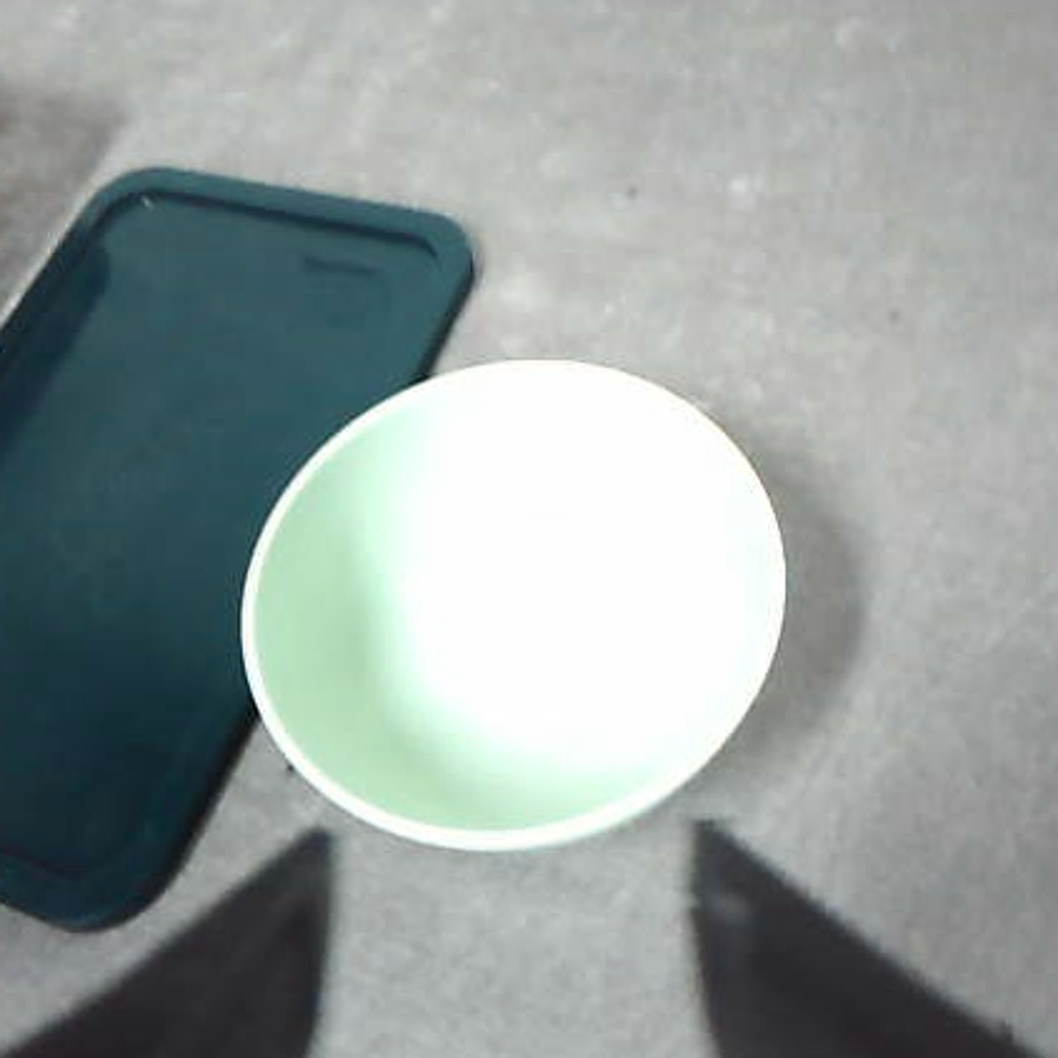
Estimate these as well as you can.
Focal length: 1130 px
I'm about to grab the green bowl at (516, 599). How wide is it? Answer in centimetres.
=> 13.5 centimetres
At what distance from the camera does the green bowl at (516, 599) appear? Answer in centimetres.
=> 34.4 centimetres
